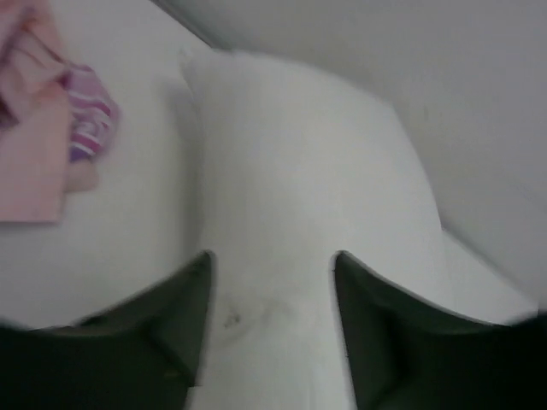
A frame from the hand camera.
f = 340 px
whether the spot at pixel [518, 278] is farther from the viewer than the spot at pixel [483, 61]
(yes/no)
Yes

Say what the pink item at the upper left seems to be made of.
Soft cloth

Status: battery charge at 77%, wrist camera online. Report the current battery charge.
The battery charge is at 77%.

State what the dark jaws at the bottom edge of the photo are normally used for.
Gripping and holding objects

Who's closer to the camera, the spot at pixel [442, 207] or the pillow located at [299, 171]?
pillow located at [299, 171]

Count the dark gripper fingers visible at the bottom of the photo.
There are two dark gripper fingers.

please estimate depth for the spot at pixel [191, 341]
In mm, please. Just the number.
107

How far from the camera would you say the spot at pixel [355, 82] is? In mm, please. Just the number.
513

